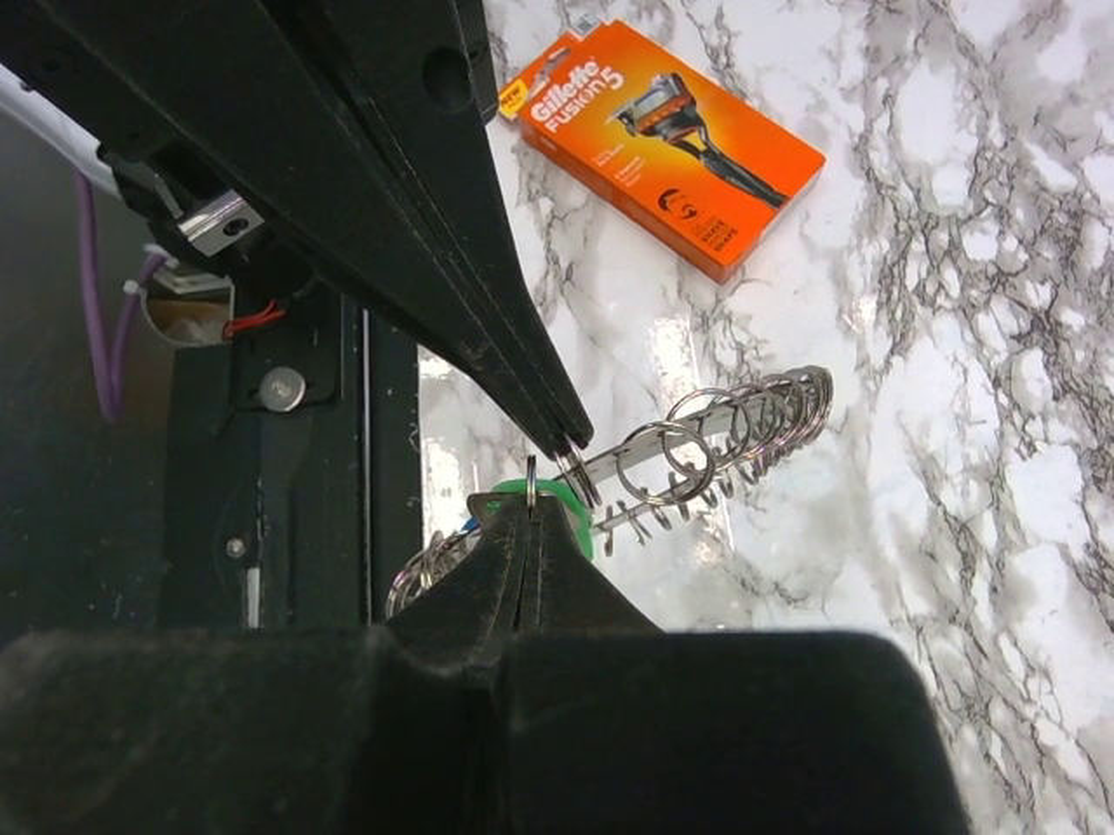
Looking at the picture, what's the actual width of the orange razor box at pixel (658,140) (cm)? 10.5
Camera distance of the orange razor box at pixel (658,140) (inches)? 17.2
